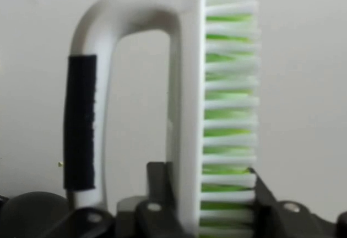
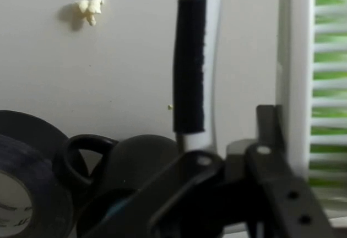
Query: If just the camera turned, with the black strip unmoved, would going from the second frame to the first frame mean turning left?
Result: No
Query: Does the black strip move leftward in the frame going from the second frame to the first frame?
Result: Yes
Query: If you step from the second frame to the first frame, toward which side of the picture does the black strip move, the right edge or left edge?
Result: Left edge
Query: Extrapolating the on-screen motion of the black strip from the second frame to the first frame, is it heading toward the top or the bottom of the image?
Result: The bottom
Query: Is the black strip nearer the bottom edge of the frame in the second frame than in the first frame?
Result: No
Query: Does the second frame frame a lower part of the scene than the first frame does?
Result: Yes
